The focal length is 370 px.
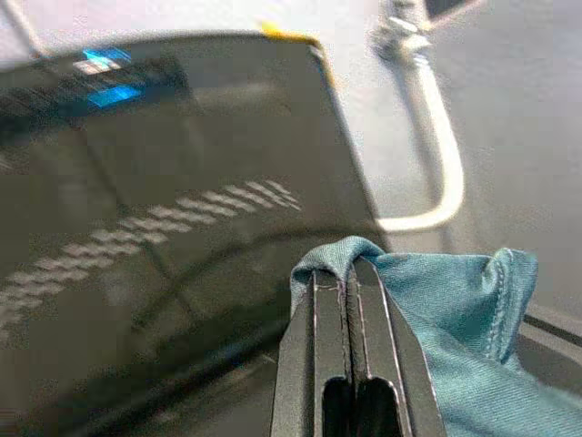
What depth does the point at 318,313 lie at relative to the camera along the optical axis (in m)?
0.079

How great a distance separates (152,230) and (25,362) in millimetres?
143

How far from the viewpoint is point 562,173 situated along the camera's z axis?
546 mm

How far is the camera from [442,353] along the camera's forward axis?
11.3 centimetres

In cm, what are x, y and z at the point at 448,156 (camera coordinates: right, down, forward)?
(22.4, -8.8, 53.0)

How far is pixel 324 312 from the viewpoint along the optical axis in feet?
0.258

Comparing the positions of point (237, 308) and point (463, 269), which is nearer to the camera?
point (463, 269)

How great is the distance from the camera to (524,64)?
532 millimetres

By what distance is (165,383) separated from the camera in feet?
1.064

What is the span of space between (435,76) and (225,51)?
0.464 meters

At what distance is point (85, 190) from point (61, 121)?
0.053 meters

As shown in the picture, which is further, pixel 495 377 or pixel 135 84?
pixel 135 84

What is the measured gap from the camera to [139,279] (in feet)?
1.031

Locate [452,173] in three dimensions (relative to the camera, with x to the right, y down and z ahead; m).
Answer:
(0.221, -0.061, 0.511)

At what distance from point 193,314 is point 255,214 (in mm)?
107

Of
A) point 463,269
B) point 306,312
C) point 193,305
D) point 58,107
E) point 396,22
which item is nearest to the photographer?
point 306,312

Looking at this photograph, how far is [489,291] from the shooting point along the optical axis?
117mm

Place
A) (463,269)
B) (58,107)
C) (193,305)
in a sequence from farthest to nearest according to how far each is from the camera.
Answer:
(193,305) → (58,107) → (463,269)

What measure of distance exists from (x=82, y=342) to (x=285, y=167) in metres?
0.231

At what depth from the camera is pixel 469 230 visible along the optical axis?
0.701m

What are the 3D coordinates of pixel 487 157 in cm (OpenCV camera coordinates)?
(33.7, -10.4, 63.7)

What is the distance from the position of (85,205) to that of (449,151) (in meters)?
0.466
